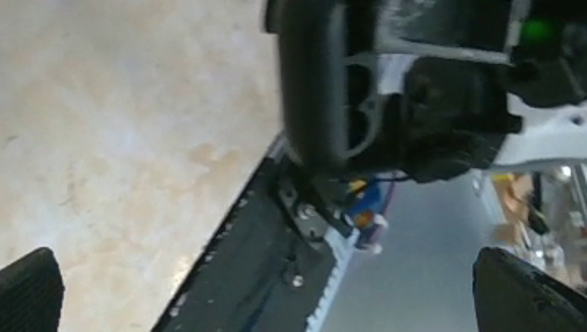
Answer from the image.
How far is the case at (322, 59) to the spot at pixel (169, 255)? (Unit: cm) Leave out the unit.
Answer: 25.6
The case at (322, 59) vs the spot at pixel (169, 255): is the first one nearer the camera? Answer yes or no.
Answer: Yes
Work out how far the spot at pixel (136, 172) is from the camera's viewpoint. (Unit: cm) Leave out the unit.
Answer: 40.8
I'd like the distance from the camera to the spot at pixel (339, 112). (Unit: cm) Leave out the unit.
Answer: 20.1
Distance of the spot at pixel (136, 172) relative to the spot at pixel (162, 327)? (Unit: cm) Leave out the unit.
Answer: 9.2
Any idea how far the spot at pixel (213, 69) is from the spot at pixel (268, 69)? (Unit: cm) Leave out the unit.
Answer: 7.0
